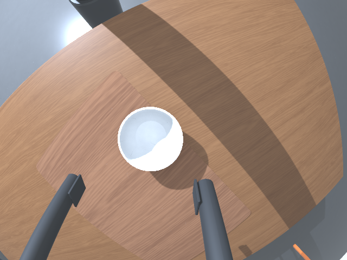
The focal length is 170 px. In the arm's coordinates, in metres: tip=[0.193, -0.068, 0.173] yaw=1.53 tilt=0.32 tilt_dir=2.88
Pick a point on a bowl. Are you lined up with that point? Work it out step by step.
Bowl: at (150, 139)
Spot straight below the gripper: (148, 137)
Error right in the picture ≈ 0.003 m
Error up in the picture ≈ -0.002 m
Picture right, in the arm's axes = (cos(yaw), sin(yaw)) = (cos(1.53), sin(1.53)) = (0.041, 0.999)
Picture up, in the arm's axes = (-sin(yaw), cos(yaw)) = (-0.999, 0.041)
Move = error right × picture right + error up × picture up = 0.003 × (0.041, 0.999) + (-0.002) × (-0.999, 0.041) = (0.002, 0.003) m
Target = tip + move = (0.193, -0.068) + (0.002, 0.003) = (0.195, -0.065) m
Length of the move = √(0.002² + 0.003²) = 0.004 m
Lined up (within 0.02 m)? 0.004 < 0.02, so yes
